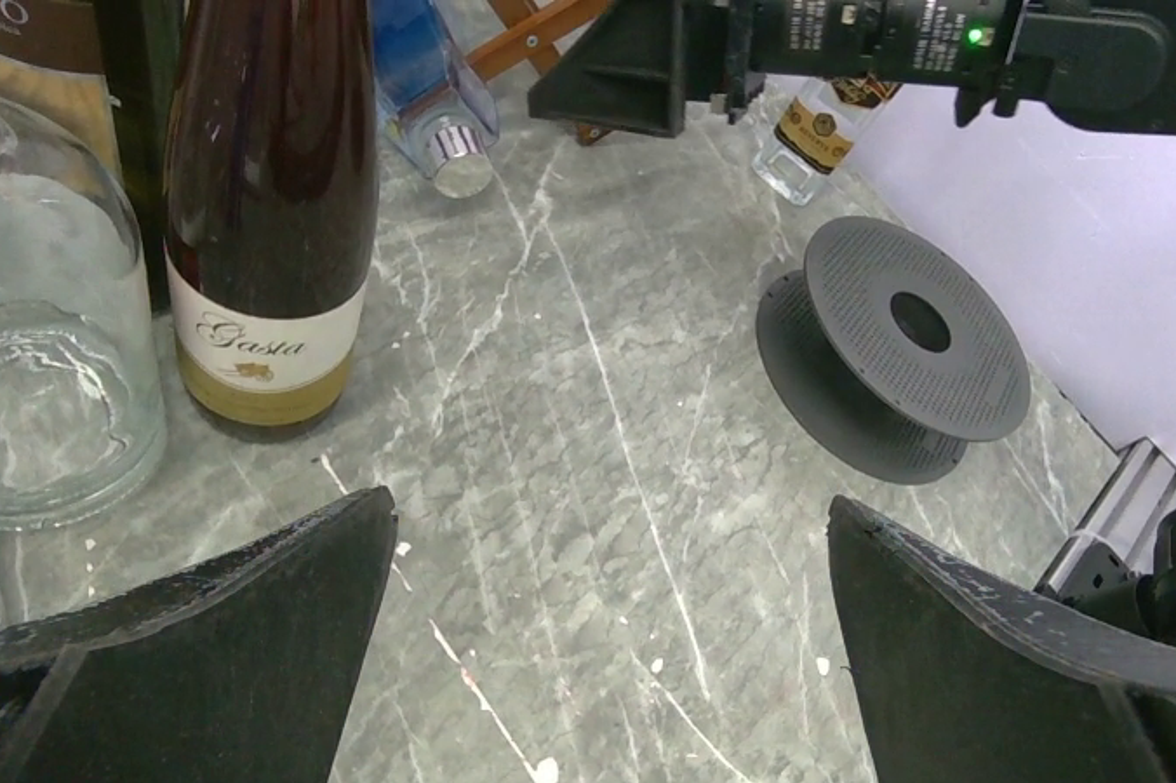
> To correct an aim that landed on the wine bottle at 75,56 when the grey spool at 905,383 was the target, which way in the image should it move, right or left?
right
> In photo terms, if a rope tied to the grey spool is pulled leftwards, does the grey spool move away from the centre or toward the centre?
toward the centre
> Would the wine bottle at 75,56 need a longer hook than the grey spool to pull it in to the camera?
no
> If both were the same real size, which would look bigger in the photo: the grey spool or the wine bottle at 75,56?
the wine bottle
